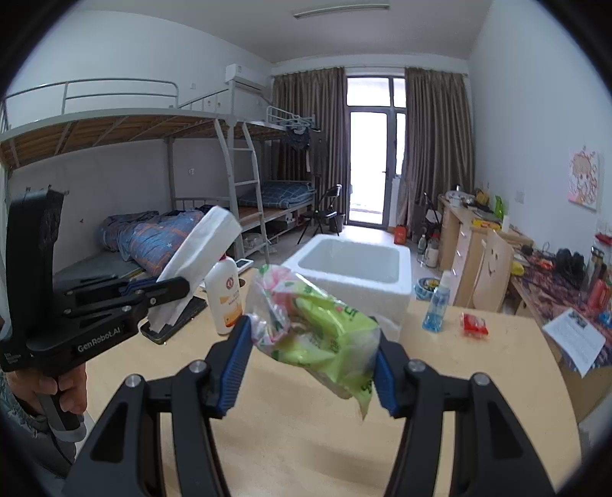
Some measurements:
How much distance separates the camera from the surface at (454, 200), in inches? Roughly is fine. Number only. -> 82
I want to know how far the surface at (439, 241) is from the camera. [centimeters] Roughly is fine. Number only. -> 249
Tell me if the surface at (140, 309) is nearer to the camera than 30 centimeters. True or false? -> True
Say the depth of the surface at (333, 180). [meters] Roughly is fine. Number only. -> 3.61
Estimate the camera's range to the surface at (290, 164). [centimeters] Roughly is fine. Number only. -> 376
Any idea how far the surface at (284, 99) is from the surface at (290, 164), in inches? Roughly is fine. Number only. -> 48
